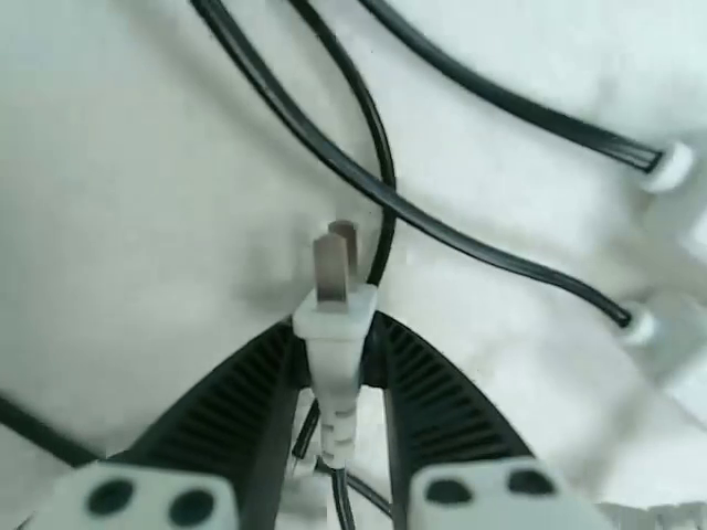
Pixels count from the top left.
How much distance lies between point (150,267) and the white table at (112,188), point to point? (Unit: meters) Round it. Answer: Straight line: 0.02 m.
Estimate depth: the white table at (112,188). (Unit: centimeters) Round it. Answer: 13 cm from the camera.
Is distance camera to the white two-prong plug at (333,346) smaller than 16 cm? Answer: yes
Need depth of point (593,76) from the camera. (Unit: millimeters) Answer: Point (593,76) sits about 123 mm away.
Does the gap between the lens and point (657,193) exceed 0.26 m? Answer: no
